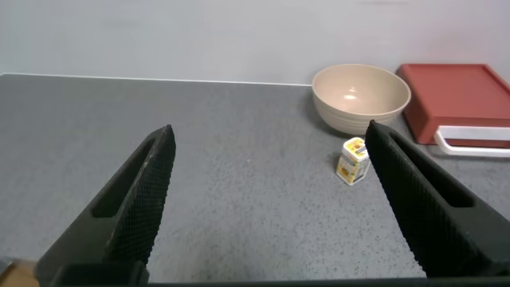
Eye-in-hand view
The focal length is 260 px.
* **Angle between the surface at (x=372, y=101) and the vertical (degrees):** 46
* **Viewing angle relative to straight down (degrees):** 46
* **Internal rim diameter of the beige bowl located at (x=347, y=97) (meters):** 0.187
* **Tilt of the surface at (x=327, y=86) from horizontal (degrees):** 58
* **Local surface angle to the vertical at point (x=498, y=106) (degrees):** 89
